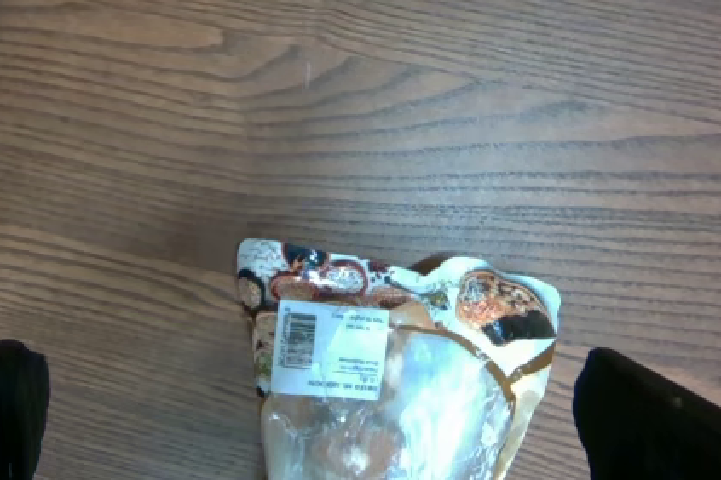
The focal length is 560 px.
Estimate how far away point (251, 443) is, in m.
0.27
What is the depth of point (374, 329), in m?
0.24
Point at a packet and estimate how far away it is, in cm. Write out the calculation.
Location: (401, 354)
Endpoints: (254, 361), (549, 361)
Span in the image = 549 - 254 = 295 px
Physical span ≈ 13.1 cm
Depth = focal length * physical span / span in the image = 560 * 13.1 / 295 = 24.9 cm
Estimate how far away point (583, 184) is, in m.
0.27
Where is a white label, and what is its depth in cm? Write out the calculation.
Location: (329, 336)
Endpoints: (274, 345), (385, 356)
Span in the image = sqrt((385 - 274)^2 + (356 - 345)^2) = 112 px
Physical span ≈ 4.9 cm
Depth = focal length * physical span / span in the image = 560 * 4.9 / 112 = 24.5 cm
